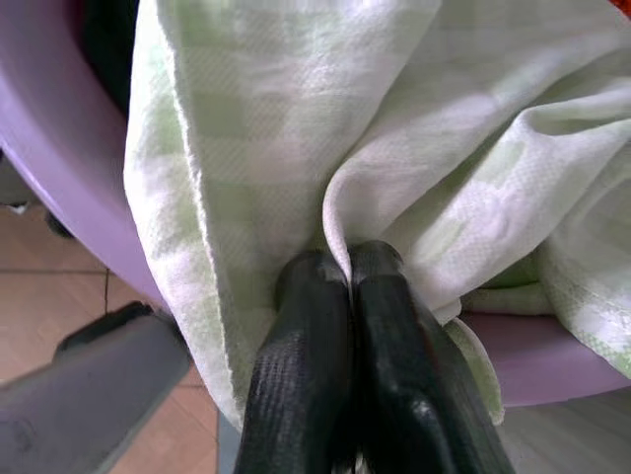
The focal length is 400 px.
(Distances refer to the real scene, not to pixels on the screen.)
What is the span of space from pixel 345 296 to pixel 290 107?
4.2 centimetres

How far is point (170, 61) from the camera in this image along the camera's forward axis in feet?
0.26

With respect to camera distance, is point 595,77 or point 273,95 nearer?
point 273,95

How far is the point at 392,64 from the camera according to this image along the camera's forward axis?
0.09 m

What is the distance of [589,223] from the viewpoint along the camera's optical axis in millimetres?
115

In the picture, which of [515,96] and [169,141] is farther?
[515,96]

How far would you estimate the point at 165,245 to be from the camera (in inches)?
3.28

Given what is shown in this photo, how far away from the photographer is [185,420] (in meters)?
0.73

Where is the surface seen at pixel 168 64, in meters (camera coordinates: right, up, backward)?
(-0.029, 0.033, -0.078)

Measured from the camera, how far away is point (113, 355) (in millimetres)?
251

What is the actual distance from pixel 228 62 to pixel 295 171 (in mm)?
26

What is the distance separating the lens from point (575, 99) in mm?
107

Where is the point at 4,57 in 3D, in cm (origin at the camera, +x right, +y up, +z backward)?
(-8.4, 4.6, -10.7)

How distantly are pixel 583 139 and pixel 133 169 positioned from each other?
4.16 inches

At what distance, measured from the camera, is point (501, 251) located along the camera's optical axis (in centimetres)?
9.8

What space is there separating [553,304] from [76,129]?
0.492ft

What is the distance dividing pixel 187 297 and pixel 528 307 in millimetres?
106

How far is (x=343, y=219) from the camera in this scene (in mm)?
91

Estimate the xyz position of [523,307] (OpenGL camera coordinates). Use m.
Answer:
(0.067, -0.024, -0.129)

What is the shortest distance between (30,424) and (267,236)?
0.561 ft
